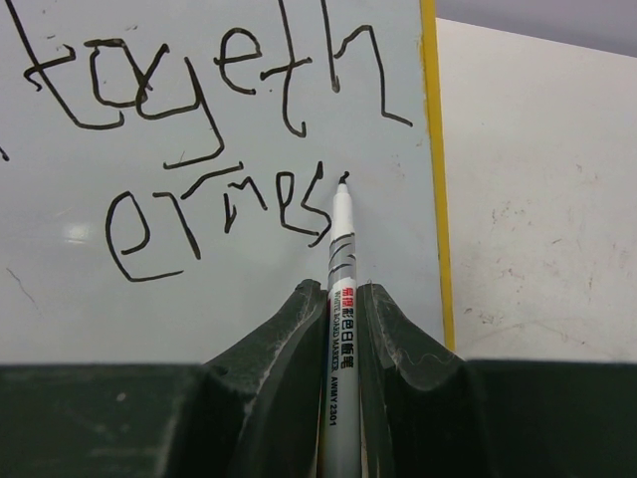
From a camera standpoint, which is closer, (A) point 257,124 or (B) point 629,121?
(A) point 257,124

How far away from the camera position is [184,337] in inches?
8.49

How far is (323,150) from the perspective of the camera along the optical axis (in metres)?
0.188

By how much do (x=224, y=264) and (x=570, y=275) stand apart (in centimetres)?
26.4

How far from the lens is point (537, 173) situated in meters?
0.367

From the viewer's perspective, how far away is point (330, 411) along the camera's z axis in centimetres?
10.1

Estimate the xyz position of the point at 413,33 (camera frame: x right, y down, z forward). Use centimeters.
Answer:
(3.9, -8.4, 17.3)

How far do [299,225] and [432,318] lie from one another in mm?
95

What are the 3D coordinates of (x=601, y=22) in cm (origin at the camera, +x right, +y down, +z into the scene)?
(29.3, -22.4, 42.1)

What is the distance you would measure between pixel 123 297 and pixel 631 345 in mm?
325

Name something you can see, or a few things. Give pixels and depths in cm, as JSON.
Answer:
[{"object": "silver whiteboard marker", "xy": [341, 269], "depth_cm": 14.5}]

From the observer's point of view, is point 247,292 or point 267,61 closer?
point 267,61

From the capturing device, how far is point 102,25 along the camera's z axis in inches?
6.12

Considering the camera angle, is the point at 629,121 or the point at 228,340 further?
the point at 629,121

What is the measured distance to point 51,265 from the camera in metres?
0.189

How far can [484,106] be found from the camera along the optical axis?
1.350 ft

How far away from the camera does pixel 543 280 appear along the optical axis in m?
0.317

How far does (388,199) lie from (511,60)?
34.1cm
